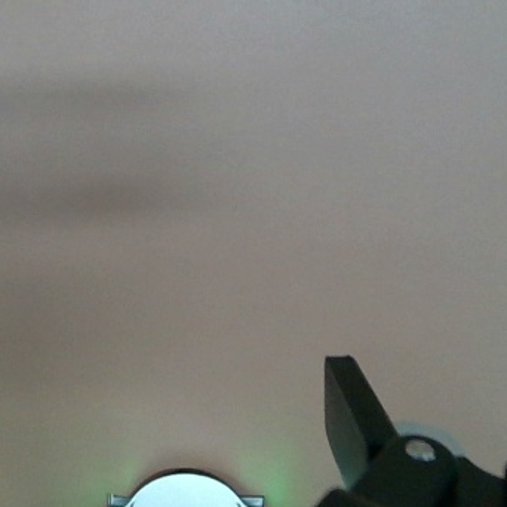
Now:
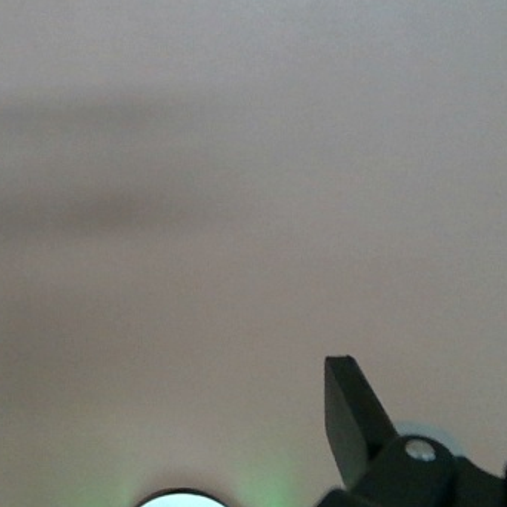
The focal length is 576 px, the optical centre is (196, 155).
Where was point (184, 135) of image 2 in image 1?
[196, 117]
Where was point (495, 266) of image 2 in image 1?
[504, 252]
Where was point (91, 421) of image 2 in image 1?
[96, 401]
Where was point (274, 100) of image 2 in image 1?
[288, 82]
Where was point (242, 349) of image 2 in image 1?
[249, 331]
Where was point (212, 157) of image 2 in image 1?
[224, 140]
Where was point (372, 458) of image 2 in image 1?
on the gripper
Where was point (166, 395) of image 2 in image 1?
[172, 376]
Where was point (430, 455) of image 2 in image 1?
on the gripper
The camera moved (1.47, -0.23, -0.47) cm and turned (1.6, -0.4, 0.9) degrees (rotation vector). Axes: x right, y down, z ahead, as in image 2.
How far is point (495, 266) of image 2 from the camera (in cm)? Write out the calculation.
Same point in image 1: (504, 252)
Lens distortion: small
Without the rotation = (504, 252) rotated by (-1.6, 0.4, -0.9) degrees = (512, 264)
Disparity in x = 512 - 495 = 17 px
Pixels from centre = 512 - 196 = 316 px
Depth = (focal length * move right - pixels from centre * move ahead) / disparity = (576 * 1.47 - 316 * (-0.47)) / 17 = (846.72 - (-148.52)) / 17 = 995.24 / 17 = 58.5 cm
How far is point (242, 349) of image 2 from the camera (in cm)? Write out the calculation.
Same point in image 1: (249, 331)
Lens distortion: small
Without the rotation = (249, 331) rotated by (-1.6, 0.4, -0.9) degrees = (256, 348)
Disparity in x = 256 - 242 = 14 px
Pixels from centre = 256 - 196 = 60 px
Depth = (focal length * move right - pixels from centre * move ahead) / disparity = (576 * 1.47 - 60 * (-0.47)) / 14 = (846.72 - (-28.2)) / 14 = 874.92 / 14 = 62.5 cm
